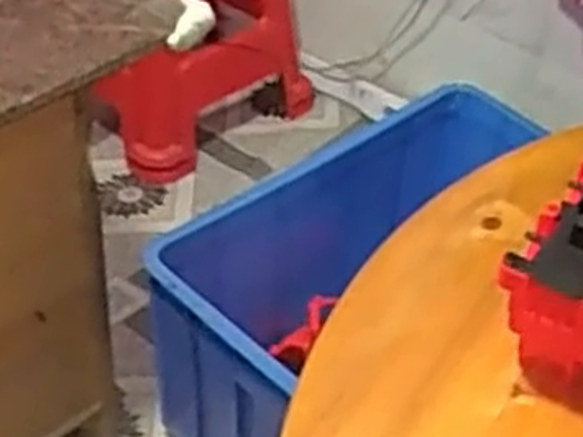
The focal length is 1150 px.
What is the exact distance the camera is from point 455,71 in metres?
2.322

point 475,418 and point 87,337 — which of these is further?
point 87,337

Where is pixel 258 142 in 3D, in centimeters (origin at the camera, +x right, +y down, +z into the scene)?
(-6.5, -15.1, 227.9)

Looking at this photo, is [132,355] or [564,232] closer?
[564,232]

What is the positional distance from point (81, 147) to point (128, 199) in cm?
80.5

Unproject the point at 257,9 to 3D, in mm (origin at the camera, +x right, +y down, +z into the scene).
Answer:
(-67, -408, 2250)

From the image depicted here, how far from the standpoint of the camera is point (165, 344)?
1461mm

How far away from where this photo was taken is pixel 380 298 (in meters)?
0.822

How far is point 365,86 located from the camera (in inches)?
92.59

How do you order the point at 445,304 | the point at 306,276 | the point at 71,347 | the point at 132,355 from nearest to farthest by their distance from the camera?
the point at 445,304 → the point at 71,347 → the point at 306,276 → the point at 132,355

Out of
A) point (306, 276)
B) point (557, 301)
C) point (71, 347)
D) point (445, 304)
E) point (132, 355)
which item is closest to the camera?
point (557, 301)

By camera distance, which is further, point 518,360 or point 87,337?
point 87,337

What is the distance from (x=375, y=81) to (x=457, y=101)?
0.633m

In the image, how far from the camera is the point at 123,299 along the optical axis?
5.900 feet

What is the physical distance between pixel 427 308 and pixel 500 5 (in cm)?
159.8

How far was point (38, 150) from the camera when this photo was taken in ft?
3.792

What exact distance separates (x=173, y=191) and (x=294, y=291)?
537 mm

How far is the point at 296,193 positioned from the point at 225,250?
0.431 feet

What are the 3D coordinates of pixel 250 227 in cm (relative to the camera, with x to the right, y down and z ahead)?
(-5.6, 1.3, 158.3)

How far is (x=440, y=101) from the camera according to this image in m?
1.770

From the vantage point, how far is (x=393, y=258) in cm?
85.6

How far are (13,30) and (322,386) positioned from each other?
2.140ft

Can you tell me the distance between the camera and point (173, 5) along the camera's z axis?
132.1cm
